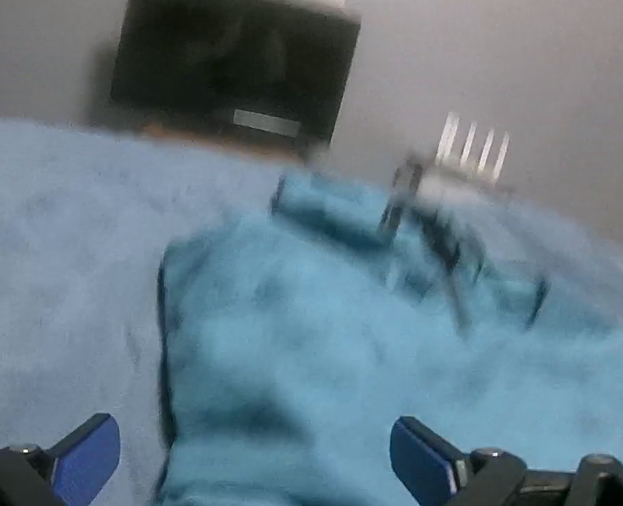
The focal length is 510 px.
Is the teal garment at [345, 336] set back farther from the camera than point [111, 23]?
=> No
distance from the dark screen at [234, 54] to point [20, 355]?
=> Roughly 61.3 in
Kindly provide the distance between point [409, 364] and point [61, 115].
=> Roughly 70.9 in
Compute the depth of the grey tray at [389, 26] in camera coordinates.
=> No grey tray in view
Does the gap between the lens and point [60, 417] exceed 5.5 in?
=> Yes
